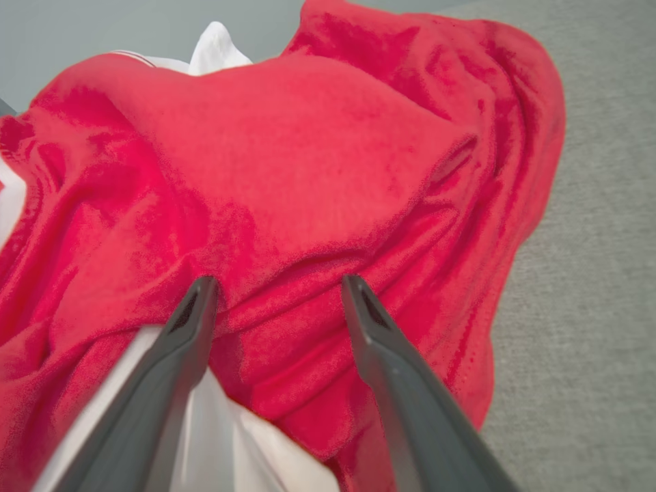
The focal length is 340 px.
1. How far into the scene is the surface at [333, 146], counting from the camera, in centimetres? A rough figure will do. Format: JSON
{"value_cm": 10}
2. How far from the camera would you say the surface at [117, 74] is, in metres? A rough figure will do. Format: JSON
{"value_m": 0.12}
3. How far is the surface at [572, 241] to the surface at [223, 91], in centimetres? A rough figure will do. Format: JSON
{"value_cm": 13}
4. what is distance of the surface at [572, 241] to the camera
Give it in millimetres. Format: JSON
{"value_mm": 122}
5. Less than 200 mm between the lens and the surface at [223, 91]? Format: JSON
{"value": true}
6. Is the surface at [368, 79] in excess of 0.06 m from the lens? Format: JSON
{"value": true}
